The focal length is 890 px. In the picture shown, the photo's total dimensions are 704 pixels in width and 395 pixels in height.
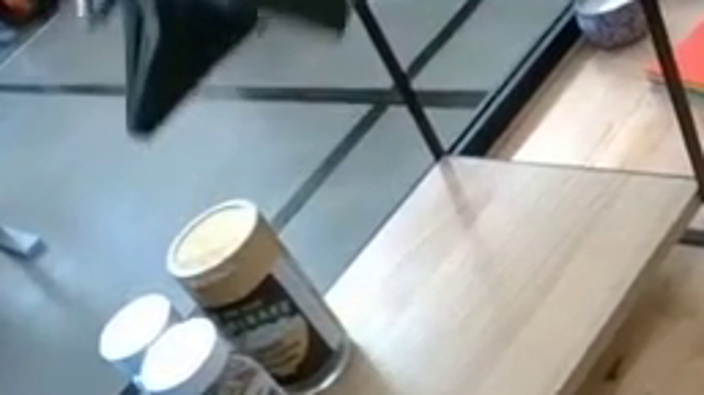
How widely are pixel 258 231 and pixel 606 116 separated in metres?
0.31

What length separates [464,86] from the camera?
2563 mm

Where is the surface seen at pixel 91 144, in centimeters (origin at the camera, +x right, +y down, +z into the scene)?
(-109.2, -21.6, 374.2)

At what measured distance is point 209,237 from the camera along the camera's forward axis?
0.48m

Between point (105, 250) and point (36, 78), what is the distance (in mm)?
2330

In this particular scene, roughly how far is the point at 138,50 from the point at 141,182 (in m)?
2.88

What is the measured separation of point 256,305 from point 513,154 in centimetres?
28.6

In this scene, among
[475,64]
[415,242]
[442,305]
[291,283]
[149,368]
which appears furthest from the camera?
[475,64]

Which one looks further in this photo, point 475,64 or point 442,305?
point 475,64

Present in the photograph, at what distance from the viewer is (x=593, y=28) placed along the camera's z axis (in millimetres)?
729

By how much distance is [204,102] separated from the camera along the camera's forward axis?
3493mm

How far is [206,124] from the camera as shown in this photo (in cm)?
330.4

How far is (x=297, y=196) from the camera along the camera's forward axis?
101.01 inches

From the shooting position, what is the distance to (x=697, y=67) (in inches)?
24.71

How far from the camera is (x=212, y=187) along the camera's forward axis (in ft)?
9.46

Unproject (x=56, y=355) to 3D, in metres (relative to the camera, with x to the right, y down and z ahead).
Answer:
(-0.878, 0.465, 2.564)

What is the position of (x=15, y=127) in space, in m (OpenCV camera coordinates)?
(-1.677, -0.340, 4.437)

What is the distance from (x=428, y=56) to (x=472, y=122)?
83.79 inches

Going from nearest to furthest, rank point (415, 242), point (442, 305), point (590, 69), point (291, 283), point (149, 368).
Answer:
point (149, 368) < point (291, 283) < point (442, 305) < point (415, 242) < point (590, 69)

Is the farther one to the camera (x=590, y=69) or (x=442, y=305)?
(x=590, y=69)

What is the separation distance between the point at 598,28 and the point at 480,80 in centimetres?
182.1

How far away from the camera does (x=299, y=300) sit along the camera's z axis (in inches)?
19.18

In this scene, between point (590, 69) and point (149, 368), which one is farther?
point (590, 69)
